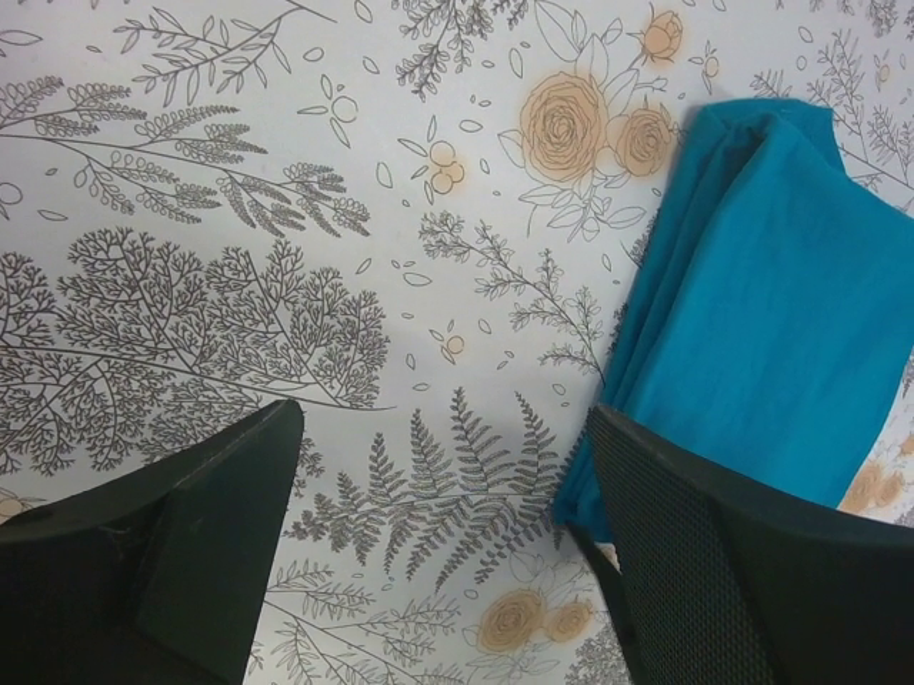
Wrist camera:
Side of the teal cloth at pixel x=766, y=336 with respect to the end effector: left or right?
Right.
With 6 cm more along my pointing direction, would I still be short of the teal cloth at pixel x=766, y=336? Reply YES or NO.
YES.
